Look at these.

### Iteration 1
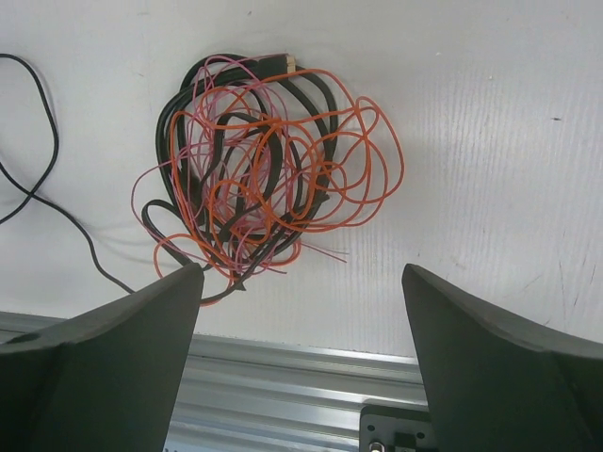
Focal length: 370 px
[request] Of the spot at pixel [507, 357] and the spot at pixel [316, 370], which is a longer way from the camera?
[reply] The spot at pixel [316, 370]
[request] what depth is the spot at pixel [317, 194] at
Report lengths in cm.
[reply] 26.9 cm

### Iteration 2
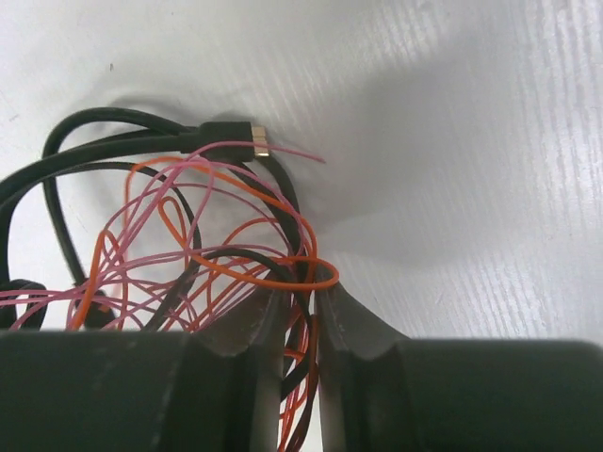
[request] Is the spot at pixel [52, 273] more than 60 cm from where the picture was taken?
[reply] No

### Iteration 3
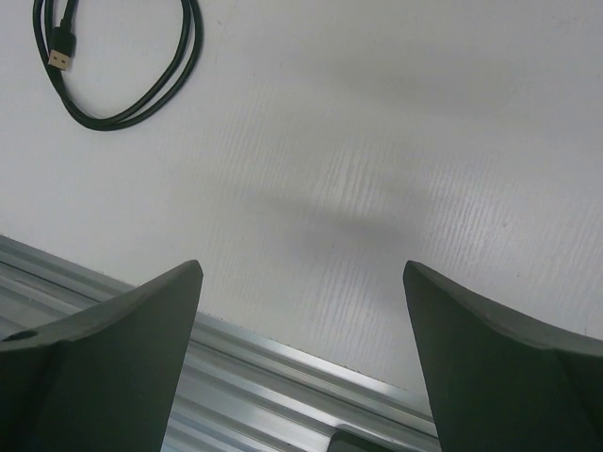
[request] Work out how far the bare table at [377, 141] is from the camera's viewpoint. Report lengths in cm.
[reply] 25.8 cm
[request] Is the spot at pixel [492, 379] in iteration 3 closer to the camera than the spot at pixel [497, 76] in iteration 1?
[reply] Yes
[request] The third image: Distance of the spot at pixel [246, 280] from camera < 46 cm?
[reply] Yes
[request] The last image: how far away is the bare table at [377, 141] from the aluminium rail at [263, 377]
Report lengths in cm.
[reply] 20.5 cm
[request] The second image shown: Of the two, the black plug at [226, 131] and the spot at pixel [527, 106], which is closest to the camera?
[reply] The spot at pixel [527, 106]
